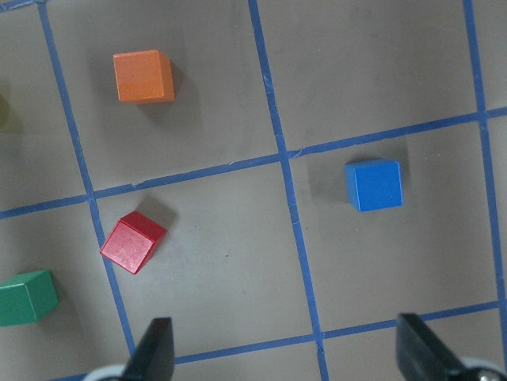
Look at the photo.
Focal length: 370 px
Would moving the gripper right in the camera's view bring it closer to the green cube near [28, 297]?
no
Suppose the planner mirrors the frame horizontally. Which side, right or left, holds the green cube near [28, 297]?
right
